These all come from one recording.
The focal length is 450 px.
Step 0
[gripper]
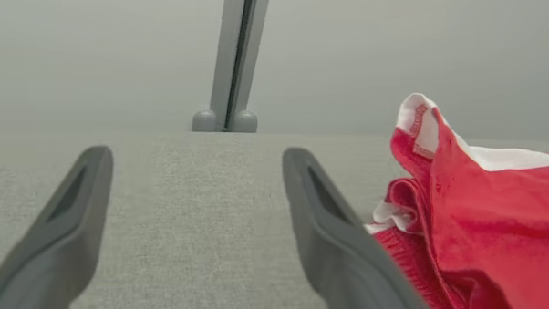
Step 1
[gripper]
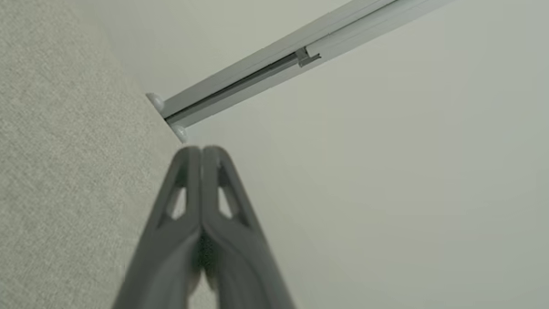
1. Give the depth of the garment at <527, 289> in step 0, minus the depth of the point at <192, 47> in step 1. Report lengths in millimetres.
-490 mm.
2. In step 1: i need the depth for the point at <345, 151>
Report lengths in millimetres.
Around 830 mm.
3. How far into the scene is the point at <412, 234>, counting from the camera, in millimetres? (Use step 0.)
Around 277 mm.
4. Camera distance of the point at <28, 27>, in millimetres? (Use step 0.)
Around 611 mm.
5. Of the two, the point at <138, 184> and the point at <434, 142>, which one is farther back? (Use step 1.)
The point at <434, 142>.
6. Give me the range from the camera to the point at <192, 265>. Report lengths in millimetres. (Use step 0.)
Around 271 mm.
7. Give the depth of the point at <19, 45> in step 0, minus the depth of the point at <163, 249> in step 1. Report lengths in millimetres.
548 mm.
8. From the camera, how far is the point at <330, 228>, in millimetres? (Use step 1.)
Around 924 mm.
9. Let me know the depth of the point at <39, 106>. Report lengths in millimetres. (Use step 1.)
Around 262 mm.
